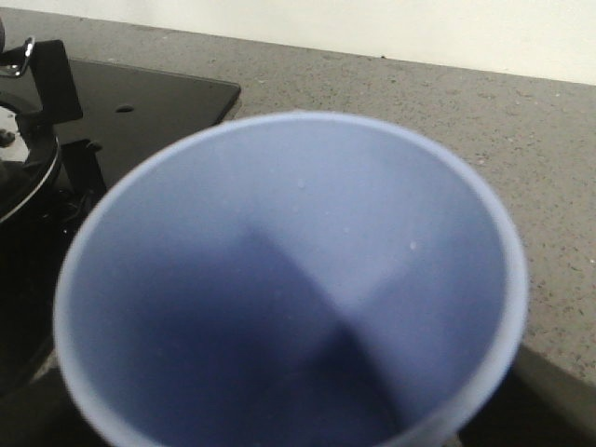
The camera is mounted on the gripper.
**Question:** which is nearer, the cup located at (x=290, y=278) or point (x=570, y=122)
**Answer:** the cup located at (x=290, y=278)

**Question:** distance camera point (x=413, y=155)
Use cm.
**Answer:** 9.1 cm

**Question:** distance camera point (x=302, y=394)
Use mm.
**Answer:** 143 mm

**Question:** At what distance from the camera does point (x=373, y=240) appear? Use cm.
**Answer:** 11.1 cm

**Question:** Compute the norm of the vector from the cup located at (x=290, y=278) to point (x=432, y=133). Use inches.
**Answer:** 9.2 in

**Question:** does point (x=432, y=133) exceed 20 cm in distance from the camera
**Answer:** yes

